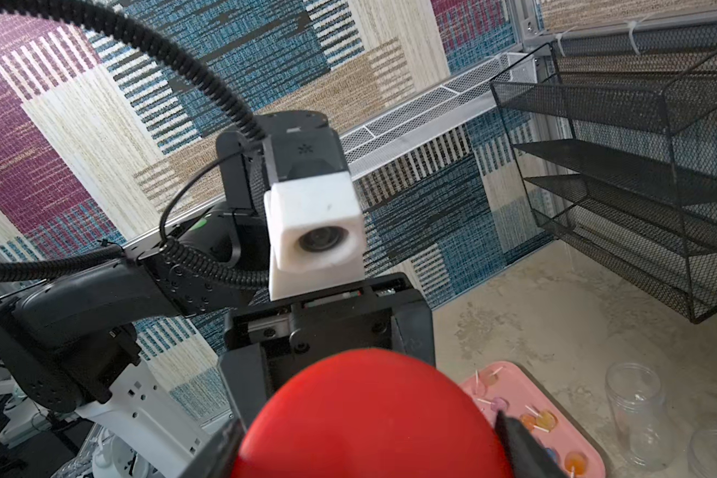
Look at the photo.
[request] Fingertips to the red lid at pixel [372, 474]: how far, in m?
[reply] 0.021
